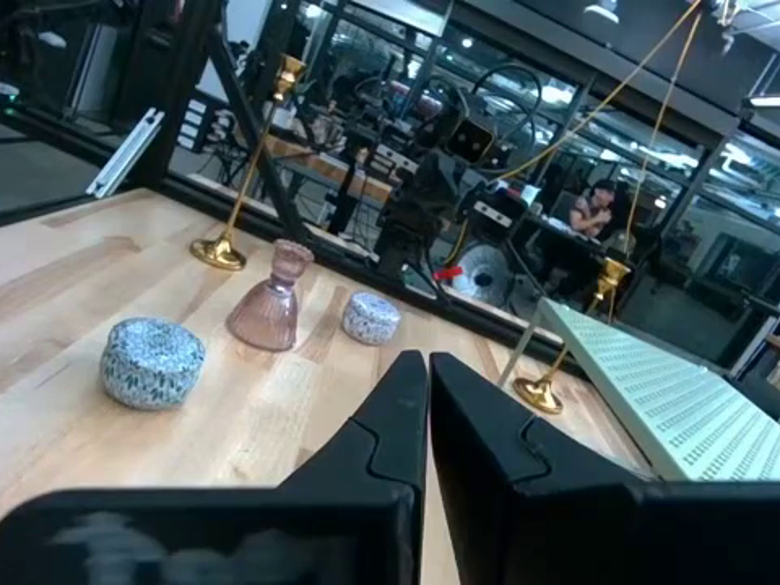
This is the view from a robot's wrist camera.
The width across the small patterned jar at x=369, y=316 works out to 0.06 m.
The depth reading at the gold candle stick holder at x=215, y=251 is 0.62 m.
